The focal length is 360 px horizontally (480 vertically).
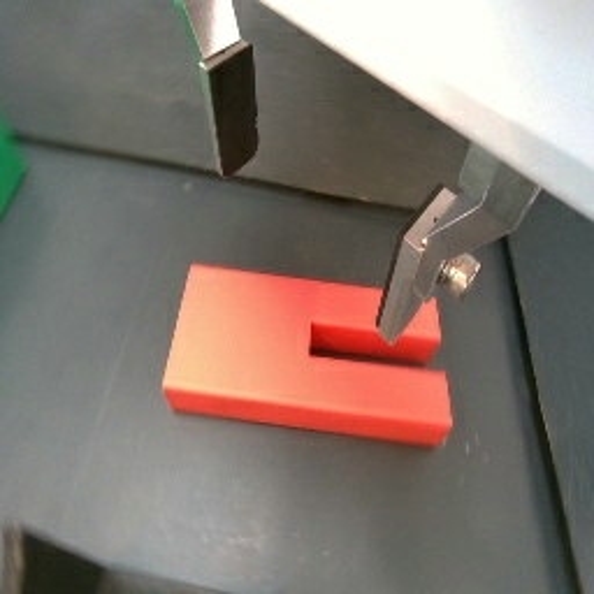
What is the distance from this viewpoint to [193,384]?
7.41 inches

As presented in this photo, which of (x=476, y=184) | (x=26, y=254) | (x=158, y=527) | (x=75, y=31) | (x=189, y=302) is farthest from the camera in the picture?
(x=75, y=31)

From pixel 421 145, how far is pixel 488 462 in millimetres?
167

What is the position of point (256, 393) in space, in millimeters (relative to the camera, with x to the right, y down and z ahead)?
(-17, 37, 187)

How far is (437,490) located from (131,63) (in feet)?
1.000

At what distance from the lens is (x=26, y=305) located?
0.233 metres

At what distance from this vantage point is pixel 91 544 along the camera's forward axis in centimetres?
17.5

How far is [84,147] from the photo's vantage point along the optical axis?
295mm

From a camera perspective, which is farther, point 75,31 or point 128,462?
point 75,31

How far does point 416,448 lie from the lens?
0.665ft

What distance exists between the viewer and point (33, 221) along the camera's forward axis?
0.265m

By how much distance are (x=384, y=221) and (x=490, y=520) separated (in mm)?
163

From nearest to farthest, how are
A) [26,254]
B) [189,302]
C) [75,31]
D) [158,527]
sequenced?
1. [158,527]
2. [189,302]
3. [26,254]
4. [75,31]

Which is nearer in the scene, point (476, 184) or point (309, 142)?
point (476, 184)

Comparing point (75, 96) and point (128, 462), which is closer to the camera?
point (128, 462)

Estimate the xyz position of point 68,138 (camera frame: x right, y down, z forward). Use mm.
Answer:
(-182, -98, 294)

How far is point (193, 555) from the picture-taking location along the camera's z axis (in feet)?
0.574

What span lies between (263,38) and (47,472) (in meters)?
0.249

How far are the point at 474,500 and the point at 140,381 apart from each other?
19.3 centimetres

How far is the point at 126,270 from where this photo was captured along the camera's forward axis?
24.9 cm

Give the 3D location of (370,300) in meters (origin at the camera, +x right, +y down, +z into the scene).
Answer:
(0.048, 0.002, 0.216)

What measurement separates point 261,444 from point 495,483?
0.424ft

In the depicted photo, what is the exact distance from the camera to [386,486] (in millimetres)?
193
